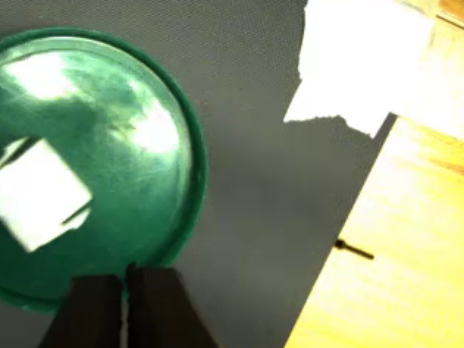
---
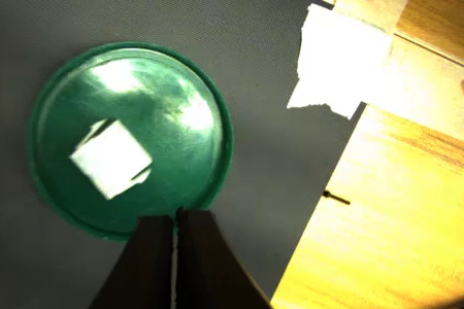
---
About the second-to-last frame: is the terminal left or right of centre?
left
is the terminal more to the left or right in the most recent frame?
left
